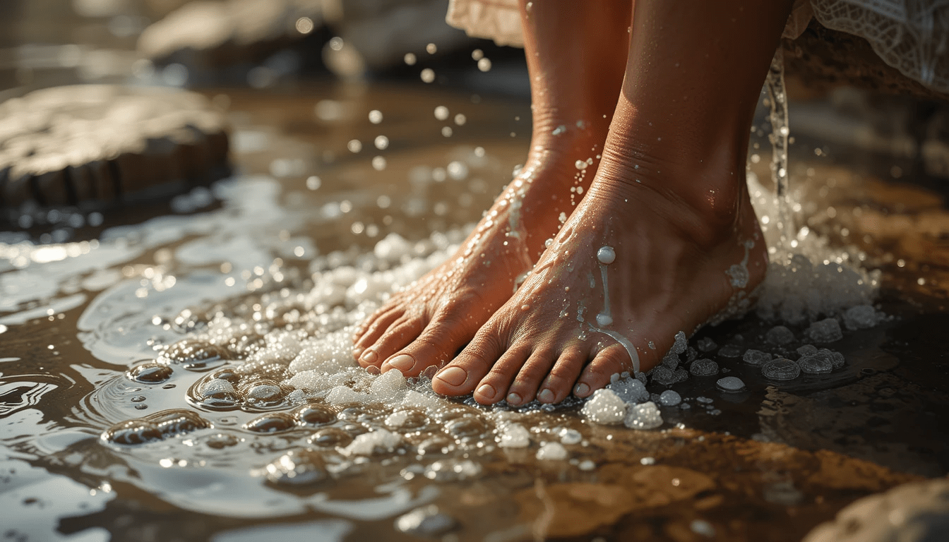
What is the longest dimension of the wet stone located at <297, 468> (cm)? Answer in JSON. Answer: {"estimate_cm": 3.5}
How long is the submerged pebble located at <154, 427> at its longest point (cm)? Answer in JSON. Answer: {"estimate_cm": 6.6}
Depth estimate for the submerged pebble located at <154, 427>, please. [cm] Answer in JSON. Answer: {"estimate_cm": 65.7}
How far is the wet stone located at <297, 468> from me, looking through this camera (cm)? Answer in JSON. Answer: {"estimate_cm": 61.3}
